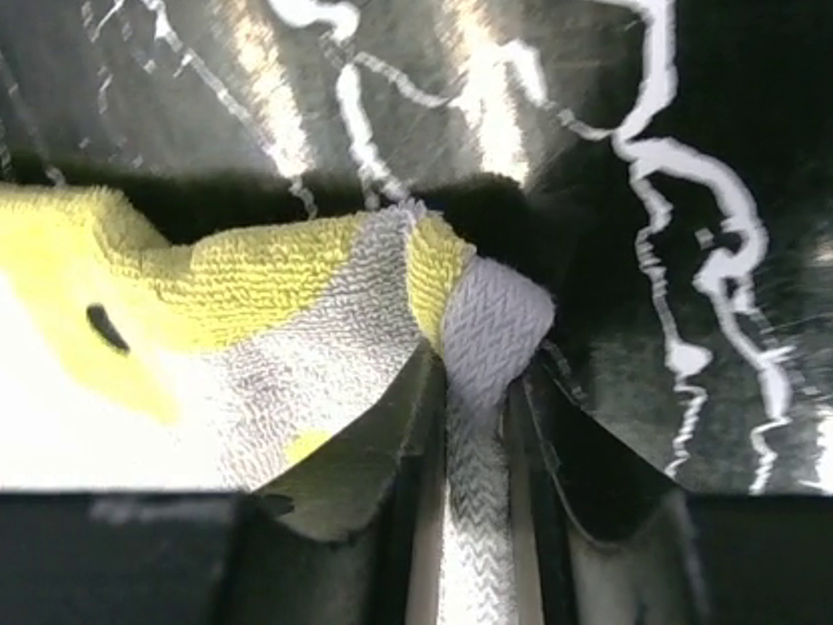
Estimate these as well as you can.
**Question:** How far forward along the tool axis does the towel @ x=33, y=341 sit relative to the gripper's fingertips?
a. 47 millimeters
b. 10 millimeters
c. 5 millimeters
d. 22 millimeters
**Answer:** d. 22 millimeters

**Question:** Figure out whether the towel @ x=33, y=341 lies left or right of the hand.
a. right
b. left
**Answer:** b. left

